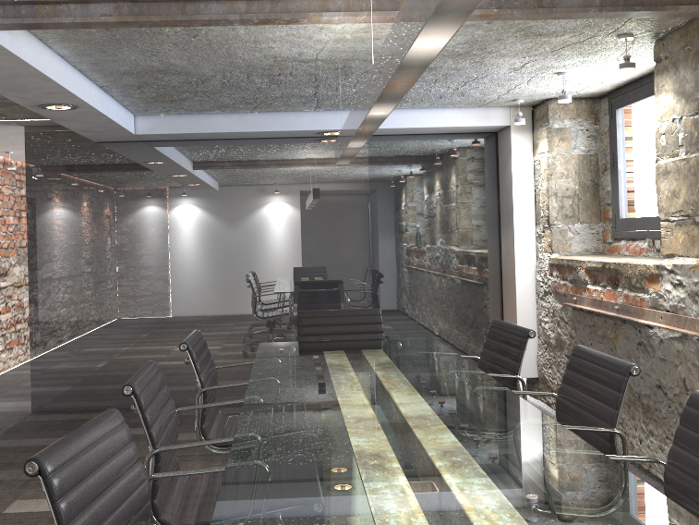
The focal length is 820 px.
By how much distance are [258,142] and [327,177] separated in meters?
0.59

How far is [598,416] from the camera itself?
8.60ft

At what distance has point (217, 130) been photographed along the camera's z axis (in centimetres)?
576

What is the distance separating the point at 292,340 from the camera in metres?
6.25

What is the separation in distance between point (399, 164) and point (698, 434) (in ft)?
14.5

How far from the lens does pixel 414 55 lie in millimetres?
1726

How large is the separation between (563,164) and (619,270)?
1.37 m

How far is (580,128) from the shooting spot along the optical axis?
221 inches

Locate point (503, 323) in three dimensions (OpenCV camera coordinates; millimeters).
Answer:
(703, 275, 3788)

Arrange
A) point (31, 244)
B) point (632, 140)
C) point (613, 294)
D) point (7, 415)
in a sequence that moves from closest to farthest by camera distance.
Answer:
point (613, 294), point (632, 140), point (7, 415), point (31, 244)

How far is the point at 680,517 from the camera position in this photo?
5.15ft

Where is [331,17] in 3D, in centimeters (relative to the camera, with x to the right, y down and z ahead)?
(-7, -91, 300)

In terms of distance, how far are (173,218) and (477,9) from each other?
3.66 meters

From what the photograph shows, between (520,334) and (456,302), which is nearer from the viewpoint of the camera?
(520,334)

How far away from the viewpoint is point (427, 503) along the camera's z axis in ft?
5.50

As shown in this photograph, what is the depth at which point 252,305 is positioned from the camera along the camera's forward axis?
245 inches

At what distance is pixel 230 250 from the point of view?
20.3 ft

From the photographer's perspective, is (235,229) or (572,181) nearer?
(572,181)

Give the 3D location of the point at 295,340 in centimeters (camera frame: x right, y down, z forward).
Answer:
(-41, 59, 625)

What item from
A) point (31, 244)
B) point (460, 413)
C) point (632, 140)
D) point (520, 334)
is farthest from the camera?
point (31, 244)

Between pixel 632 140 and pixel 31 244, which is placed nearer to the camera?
pixel 632 140

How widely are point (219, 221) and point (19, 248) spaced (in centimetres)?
146

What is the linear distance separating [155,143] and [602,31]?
3548 millimetres
